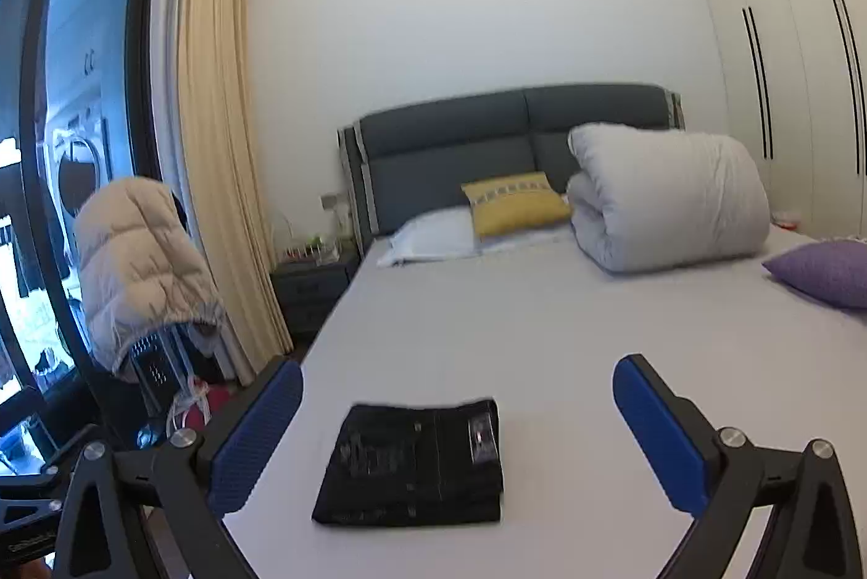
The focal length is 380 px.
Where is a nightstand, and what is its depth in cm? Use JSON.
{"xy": [309, 290], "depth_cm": 194.7}
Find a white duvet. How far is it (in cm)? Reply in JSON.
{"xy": [656, 198], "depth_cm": 96.0}
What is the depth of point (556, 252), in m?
1.394
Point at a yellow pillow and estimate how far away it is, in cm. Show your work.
Location: (518, 201)
Edges: (472, 211), (557, 193)
Size in pixels = √((557 - 472)² + (211 - 193)²) = 87 px
Physical size ≈ 39.0 cm
Depth = focal length · physical size / size in pixels = 380 · 39.0 / 87 = 170.3 cm
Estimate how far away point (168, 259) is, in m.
1.018
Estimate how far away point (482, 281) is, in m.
1.239
